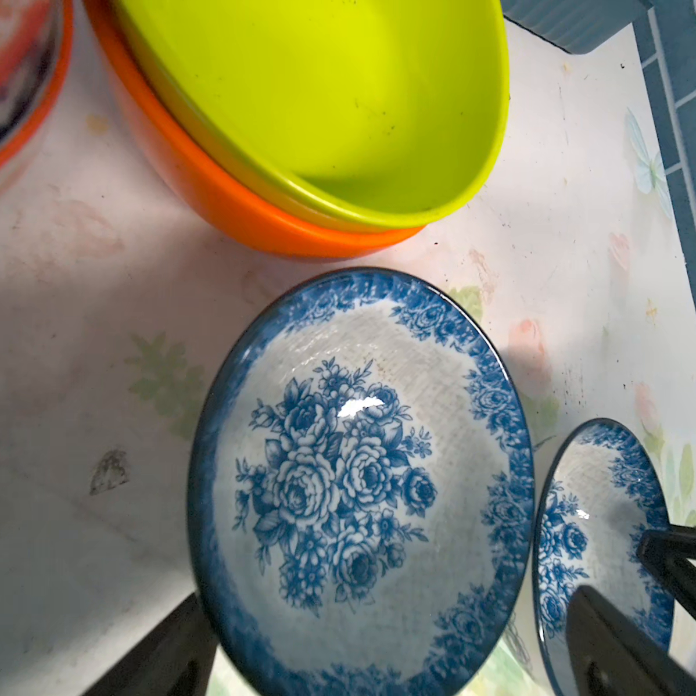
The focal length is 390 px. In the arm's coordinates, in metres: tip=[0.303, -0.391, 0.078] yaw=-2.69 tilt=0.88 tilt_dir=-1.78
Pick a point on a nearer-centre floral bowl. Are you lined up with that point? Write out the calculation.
Nearer-centre floral bowl: at (359, 477)
Where the gripper would land, going straight down: (323, 562)
Error right in the image: about 0.015 m
Error up in the image: about 0.023 m
Image right, in the arm's axes = (cos(yaw), sin(yaw)) = (cos(-2.69), sin(-2.69)) = (-0.900, -0.436)
Image up, in the arm's axes = (-sin(yaw), cos(yaw)) = (0.436, -0.900)
Move = error right * image right + error up * image up = 0.015 * (-0.900, -0.436) + 0.023 * (0.436, -0.900) = (-0.003, -0.027) m
New position = tip + move = (0.303, -0.391) + (-0.003, -0.027) = (0.300, -0.418) m
Distance to move = sqrt((-0.003)^2 + (-0.027)^2) = 0.027 m
Lined up (within 0.02 m)? 0.027 >= 0.02, so no
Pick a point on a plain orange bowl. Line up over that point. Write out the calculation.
Plain orange bowl: at (231, 187)
Where the gripper would land, going straight down: (323, 562)
Error right in the image: about -0.042 m
Error up in the image: about 0.089 m
Image right, in the arm's axes = (cos(yaw), sin(yaw)) = (cos(-2.69), sin(-2.69)) = (-0.900, -0.436)
Image up, in the arm's axes = (-sin(yaw), cos(yaw)) = (0.436, -0.900)
Move = error right * image right + error up * image up = -0.042 * (-0.900, -0.436) + 0.089 * (0.436, -0.900) = (0.077, -0.062) m
New position = tip + move = (0.303, -0.391) + (0.077, -0.062) = (0.380, -0.453) m
Distance to move = sqrt(0.077^2 + (-0.062)^2) = 0.099 m
Already lined up (within 0.02 m)? 0.099 >= 0.02, so no
